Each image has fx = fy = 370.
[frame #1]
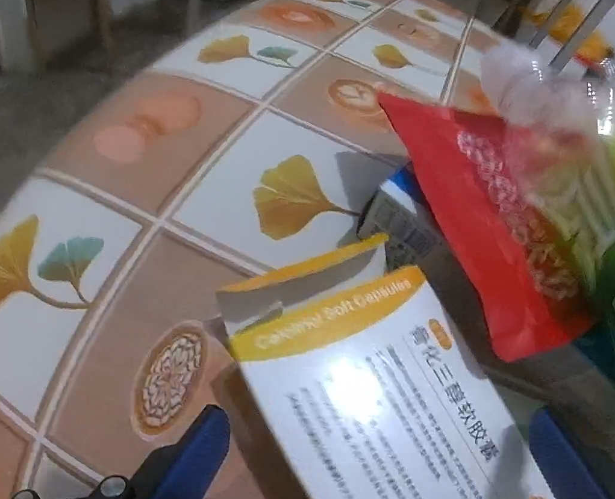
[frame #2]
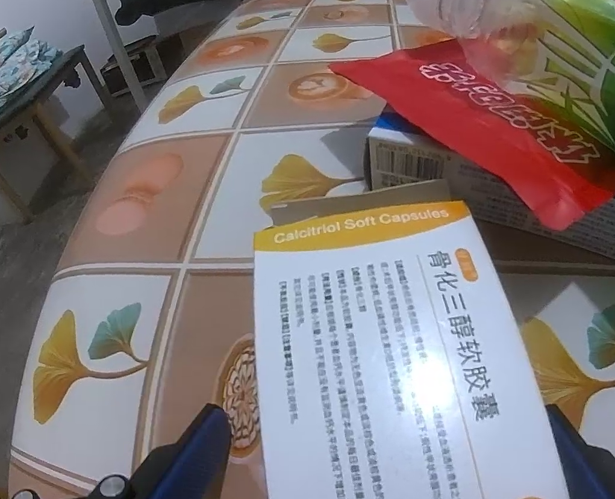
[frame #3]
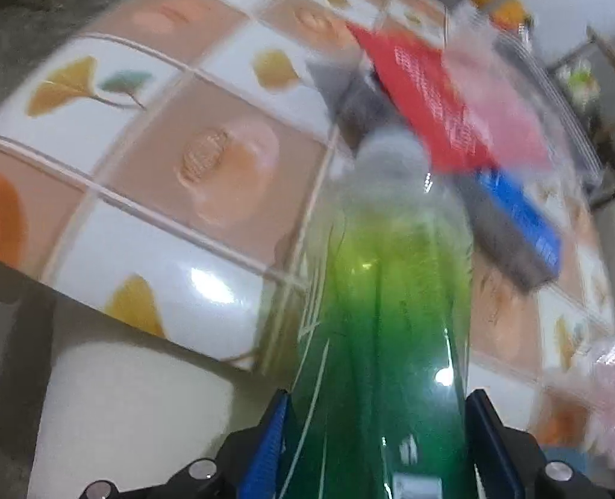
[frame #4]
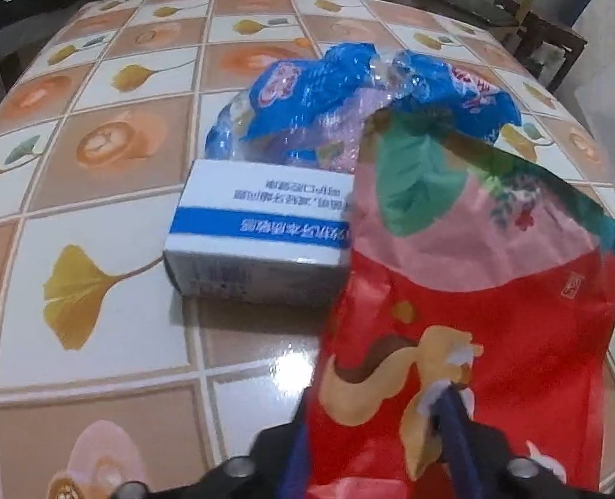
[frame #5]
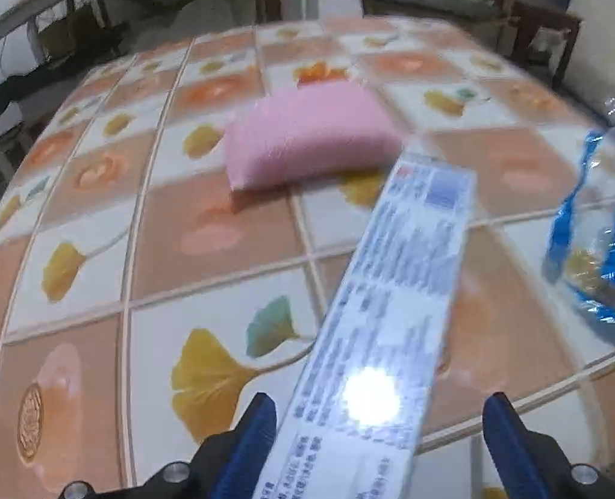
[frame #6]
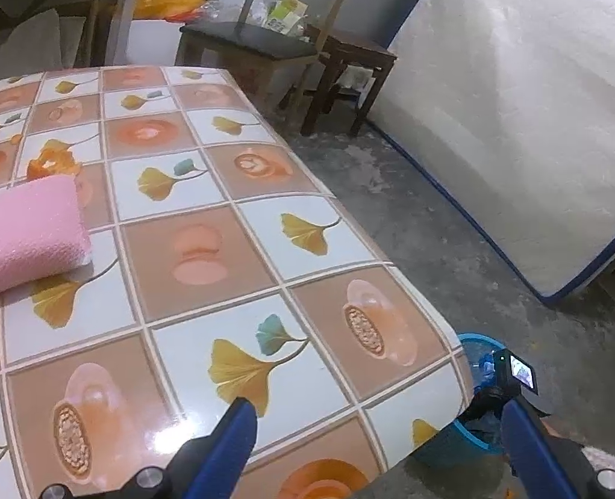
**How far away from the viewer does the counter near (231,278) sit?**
Around 24.9 centimeters.

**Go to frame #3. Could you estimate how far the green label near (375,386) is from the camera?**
Around 9.1 centimeters.

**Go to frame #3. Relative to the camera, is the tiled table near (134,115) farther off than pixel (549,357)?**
No.

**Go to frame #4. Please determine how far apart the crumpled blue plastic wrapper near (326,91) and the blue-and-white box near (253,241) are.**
Around 8.4 centimeters.

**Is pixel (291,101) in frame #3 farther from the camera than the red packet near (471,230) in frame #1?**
Yes.

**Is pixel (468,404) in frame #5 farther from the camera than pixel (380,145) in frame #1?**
No.

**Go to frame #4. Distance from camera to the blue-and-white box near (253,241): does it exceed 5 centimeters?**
Yes.

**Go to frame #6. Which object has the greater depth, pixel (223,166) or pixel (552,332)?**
Pixel (552,332).

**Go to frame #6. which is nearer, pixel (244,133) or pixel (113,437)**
Pixel (113,437).

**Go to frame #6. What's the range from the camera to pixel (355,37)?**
Around 141.3 centimeters.

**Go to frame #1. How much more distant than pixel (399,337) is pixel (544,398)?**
Around 2.8 centimeters.

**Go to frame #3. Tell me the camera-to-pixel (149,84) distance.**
Around 17.5 centimeters.

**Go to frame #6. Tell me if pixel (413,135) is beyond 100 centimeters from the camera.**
Yes.

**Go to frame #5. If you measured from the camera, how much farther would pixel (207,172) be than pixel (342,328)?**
Around 11.2 centimeters.

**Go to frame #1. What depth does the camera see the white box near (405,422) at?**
Around 9.4 centimeters.

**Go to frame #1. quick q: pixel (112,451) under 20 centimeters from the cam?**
Yes.

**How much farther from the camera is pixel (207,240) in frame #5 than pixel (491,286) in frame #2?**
10.3 centimeters.

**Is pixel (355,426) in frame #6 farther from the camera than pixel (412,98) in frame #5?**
No.

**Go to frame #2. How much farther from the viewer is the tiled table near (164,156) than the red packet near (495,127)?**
Around 8.3 centimeters.

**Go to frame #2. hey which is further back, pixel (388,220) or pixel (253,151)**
Pixel (253,151).

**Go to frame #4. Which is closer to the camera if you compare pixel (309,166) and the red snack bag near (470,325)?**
The red snack bag near (470,325).

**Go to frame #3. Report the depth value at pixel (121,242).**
Around 13.8 centimeters.

